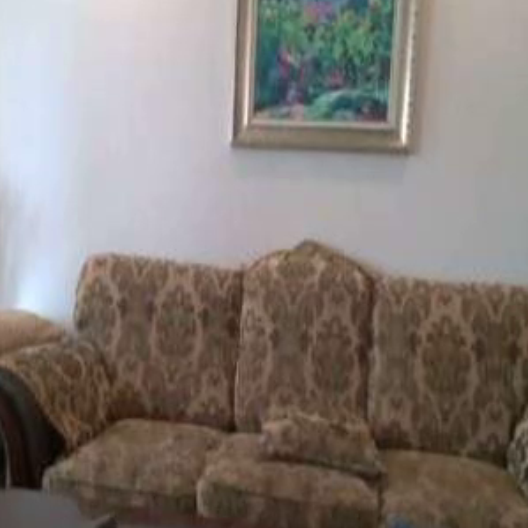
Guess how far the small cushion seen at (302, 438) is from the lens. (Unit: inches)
Approximately 76.7 in.

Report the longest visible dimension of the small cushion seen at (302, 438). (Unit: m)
0.389 m end to end.

